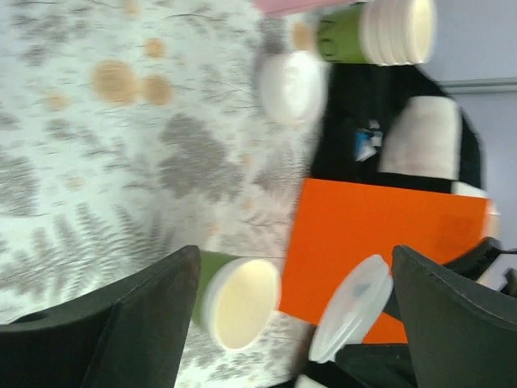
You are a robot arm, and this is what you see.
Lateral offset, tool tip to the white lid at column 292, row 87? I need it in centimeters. Left 1.2 centimeters
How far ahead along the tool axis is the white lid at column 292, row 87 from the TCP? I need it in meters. About 0.324 meters
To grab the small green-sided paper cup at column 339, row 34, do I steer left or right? Right
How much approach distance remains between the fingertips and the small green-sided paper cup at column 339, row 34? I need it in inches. About 16.2 inches
